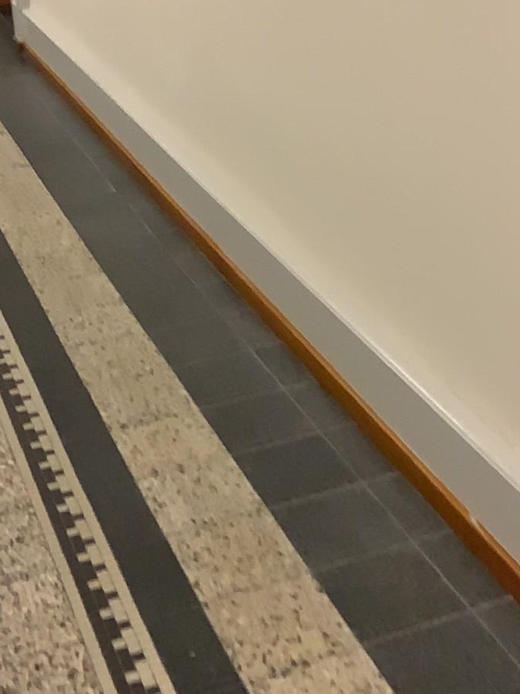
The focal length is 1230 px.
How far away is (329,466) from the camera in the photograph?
2453 millimetres

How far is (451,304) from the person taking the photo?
7.20 feet

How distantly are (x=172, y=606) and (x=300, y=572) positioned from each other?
9.0 inches

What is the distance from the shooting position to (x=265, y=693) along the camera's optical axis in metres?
1.90

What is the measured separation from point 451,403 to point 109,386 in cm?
86

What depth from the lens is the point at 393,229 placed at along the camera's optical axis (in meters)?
2.34

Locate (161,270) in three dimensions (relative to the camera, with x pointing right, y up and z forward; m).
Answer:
(-0.26, 0.21, 3.29)

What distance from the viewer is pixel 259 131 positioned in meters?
2.91

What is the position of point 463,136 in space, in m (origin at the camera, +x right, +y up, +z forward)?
(0.34, 0.35, 2.01)

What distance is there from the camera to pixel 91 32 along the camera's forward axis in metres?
4.55

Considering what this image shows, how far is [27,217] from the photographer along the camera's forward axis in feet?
12.1

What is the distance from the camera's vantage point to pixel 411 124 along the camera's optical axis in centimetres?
218

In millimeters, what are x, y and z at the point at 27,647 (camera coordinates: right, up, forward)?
(-372, -479, 2017)

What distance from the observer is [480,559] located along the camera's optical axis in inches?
84.9
